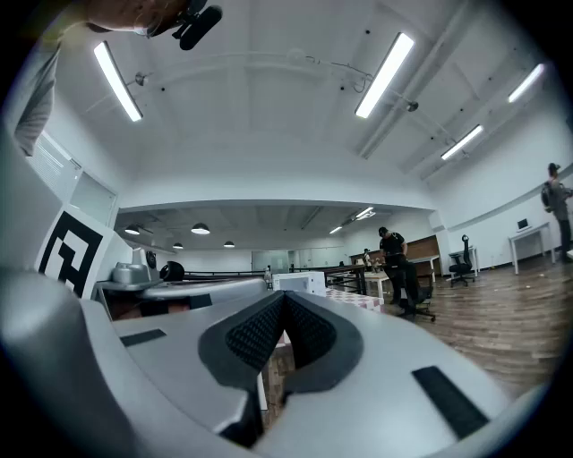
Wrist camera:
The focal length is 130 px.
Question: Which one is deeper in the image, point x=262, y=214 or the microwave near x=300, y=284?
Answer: point x=262, y=214

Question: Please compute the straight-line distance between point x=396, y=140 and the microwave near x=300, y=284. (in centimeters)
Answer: about 362.4 centimeters

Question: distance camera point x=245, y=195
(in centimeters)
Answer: about 209.0 centimeters

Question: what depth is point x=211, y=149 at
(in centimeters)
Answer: about 220.7 centimeters

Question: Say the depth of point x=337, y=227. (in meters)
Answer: about 6.099 meters

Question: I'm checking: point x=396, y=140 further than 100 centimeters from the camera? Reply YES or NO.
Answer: YES

